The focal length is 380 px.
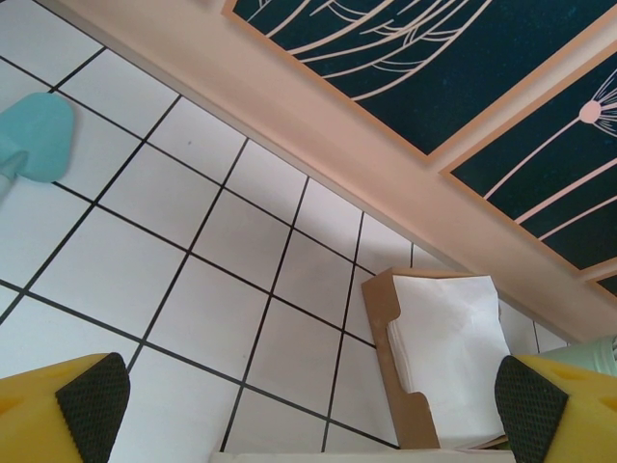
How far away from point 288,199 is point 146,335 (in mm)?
247

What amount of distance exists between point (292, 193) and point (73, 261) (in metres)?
0.27

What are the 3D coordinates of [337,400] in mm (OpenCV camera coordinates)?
(33, 178, 405)

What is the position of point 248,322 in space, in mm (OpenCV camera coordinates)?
(-60, 91, 391)

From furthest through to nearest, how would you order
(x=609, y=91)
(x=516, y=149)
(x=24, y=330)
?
(x=516, y=149), (x=609, y=91), (x=24, y=330)

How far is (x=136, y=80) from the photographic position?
460 millimetres

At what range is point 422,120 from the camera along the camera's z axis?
489 millimetres

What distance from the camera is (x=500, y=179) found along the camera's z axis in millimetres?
530

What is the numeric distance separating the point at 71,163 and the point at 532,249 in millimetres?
654

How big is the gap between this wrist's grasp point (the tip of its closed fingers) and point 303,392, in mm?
320

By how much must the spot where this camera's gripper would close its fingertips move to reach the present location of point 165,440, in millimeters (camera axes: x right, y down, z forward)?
(-115, 132, 211)

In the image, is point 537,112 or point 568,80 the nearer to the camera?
point 568,80

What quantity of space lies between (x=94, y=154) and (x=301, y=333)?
28.6 cm

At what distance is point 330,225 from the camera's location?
1.719 feet

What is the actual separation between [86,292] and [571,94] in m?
0.54

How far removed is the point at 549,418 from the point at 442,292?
18.11 inches

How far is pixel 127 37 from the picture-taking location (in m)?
0.48

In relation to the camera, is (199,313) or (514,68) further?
(514,68)

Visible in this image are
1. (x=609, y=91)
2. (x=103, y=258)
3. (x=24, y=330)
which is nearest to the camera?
(x=24, y=330)

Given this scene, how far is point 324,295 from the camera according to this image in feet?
1.51

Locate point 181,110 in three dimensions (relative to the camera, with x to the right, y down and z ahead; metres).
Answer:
(-0.157, -0.154, 0.476)

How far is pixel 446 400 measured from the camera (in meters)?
0.43

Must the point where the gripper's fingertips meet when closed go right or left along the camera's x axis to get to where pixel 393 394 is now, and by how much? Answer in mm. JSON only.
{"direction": "right", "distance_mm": 98}

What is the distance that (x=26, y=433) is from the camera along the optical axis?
0.208ft

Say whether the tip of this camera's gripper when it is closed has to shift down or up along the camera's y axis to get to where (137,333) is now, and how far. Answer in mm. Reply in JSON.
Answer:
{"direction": "down", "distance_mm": 53}

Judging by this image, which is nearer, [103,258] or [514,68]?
[103,258]

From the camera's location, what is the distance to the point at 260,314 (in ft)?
1.32
